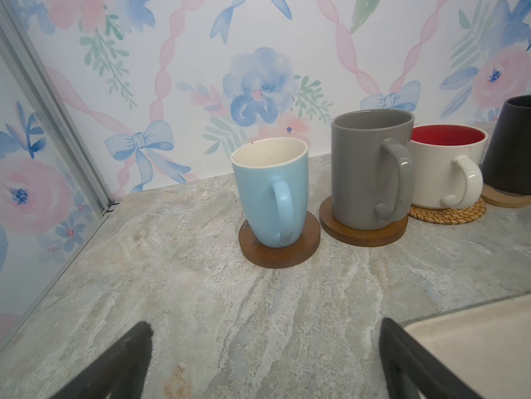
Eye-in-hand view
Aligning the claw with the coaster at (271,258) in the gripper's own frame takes 0.015 m right and 0.080 m down.
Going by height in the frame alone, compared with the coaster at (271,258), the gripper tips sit lower.
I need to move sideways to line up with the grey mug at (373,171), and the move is 0.118 m right.
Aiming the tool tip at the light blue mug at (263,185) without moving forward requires 0.004 m right and 0.008 m up.
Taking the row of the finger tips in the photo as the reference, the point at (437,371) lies below it.
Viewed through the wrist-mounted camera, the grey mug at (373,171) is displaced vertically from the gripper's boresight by 0.014 m up.
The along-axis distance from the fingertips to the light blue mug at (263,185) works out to 0.137 m.
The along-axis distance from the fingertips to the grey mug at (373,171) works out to 0.157 m.
